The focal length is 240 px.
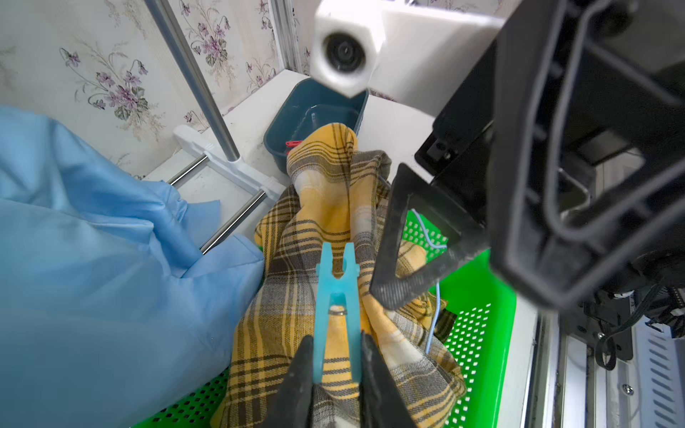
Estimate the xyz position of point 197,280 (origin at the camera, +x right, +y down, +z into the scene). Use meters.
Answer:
(-0.148, 0.068, 0.252)

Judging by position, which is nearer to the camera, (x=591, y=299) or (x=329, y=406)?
(x=329, y=406)

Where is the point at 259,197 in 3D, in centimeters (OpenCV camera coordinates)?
(-13.6, -2.2, 41.4)

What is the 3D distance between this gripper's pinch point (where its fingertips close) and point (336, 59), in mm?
121

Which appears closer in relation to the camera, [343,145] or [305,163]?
[305,163]

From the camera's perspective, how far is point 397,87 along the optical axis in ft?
0.418

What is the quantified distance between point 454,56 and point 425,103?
0.080 feet

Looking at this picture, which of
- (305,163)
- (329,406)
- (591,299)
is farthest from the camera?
(591,299)

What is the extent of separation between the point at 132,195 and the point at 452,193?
0.248 metres

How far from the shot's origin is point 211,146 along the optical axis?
46.6cm

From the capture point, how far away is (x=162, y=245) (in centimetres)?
25.7

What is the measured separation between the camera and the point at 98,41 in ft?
1.286

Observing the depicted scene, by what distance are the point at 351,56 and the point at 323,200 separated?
16.2 centimetres

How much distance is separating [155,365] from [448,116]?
0.712 ft

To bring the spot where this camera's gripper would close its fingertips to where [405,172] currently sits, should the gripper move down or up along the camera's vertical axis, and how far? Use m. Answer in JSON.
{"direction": "up", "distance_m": 0.070}

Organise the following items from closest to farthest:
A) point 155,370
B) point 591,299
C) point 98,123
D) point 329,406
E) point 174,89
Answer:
1. point 155,370
2. point 329,406
3. point 591,299
4. point 98,123
5. point 174,89

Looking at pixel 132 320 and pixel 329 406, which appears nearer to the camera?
pixel 132 320

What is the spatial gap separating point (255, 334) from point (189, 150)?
0.430 metres

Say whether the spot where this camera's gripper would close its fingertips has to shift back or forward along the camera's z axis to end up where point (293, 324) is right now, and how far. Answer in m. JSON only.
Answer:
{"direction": "forward", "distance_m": 0.120}

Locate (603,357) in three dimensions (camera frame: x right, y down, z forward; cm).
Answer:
(31.6, 16.3, 28.6)

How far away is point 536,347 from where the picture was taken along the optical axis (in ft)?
1.008

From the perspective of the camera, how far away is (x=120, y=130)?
45.4cm

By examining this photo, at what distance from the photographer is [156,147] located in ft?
1.700

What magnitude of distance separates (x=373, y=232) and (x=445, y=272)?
0.441 feet

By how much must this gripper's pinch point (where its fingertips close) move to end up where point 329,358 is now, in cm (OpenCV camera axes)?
(-0.8, 6.6, 10.6)

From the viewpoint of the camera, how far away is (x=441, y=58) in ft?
0.361

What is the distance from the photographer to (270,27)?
661 mm
